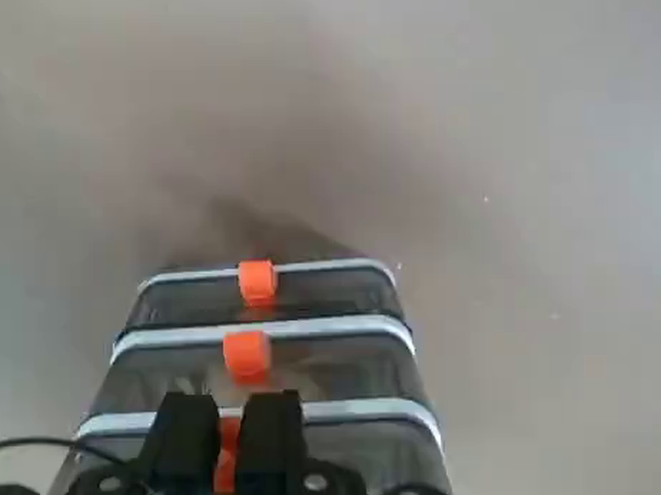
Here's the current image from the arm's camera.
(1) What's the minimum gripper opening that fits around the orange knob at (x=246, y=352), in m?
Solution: Looks like 0.017 m.
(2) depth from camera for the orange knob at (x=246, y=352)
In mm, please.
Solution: Roughly 205 mm.
